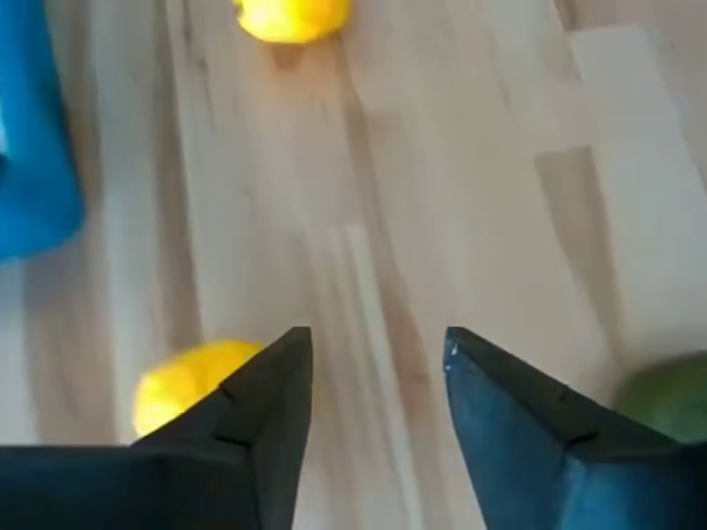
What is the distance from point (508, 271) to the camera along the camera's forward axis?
0.236 meters

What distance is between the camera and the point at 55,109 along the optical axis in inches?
9.32

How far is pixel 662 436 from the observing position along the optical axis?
0.203 feet

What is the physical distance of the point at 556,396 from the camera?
7.2cm

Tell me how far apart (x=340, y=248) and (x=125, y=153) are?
126 mm

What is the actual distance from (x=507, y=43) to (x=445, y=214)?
10.8 centimetres

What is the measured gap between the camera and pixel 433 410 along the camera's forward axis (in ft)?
0.723

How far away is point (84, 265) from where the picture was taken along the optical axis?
0.772 ft

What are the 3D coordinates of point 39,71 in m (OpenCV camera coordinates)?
(-0.155, -0.095, 0.229)

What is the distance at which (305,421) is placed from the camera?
0.092m

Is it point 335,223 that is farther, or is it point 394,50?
point 394,50

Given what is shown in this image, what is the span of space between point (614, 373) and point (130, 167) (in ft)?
0.861

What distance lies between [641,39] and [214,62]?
239 millimetres

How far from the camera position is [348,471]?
0.213 m

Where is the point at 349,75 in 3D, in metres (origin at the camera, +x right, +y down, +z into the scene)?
(-0.002, -0.104, 0.263)

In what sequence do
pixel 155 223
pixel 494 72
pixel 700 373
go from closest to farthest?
pixel 700 373 < pixel 155 223 < pixel 494 72

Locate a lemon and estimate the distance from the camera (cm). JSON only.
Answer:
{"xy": [193, 386], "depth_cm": 17.9}

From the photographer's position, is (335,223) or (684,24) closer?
(335,223)
